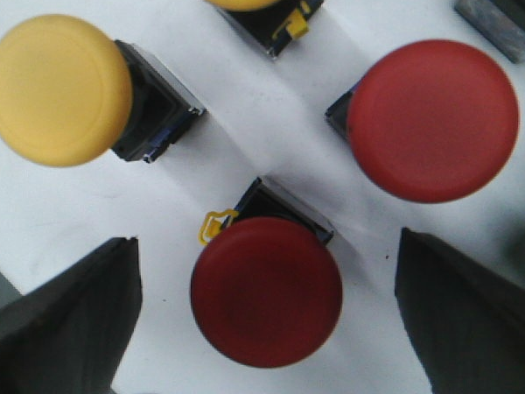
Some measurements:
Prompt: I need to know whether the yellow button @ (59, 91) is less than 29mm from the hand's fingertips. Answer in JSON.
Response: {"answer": false}

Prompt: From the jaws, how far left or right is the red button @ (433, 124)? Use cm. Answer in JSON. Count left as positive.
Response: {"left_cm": -3.9}

